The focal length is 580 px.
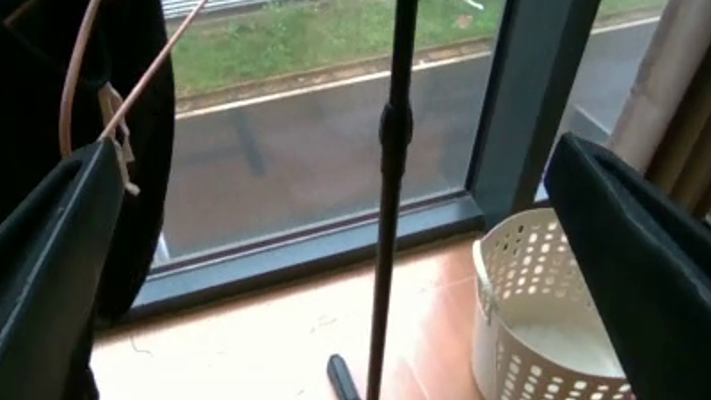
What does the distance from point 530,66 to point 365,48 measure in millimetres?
374

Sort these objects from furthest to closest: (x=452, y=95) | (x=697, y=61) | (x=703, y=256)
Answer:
(x=452, y=95) > (x=697, y=61) > (x=703, y=256)

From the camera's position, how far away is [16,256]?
0.495ft

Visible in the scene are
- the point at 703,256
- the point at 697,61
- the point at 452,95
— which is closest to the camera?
the point at 703,256

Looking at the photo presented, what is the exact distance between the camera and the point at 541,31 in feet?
4.138

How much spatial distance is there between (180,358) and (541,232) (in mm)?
860

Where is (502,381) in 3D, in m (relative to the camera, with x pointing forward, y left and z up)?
(1.160, -0.275, -0.345)

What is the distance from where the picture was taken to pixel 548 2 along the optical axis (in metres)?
1.212

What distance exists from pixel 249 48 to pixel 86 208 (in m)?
1.043

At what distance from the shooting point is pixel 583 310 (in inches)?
54.90

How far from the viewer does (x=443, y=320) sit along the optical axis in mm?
1468

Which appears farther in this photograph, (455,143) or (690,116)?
(455,143)

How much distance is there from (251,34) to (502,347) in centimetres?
76.3

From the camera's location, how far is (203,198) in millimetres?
1406

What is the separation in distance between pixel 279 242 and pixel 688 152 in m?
0.955

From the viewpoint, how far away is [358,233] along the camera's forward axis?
62.89 inches

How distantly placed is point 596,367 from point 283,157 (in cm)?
84.2

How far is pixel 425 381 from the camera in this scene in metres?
1.332

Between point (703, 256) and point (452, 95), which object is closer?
point (703, 256)

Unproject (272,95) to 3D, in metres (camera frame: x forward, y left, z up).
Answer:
(1.263, 0.185, 0.232)

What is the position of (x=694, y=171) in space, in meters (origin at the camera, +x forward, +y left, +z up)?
(1.281, -0.697, 0.062)

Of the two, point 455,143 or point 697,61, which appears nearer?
point 697,61

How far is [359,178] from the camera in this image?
1530 mm
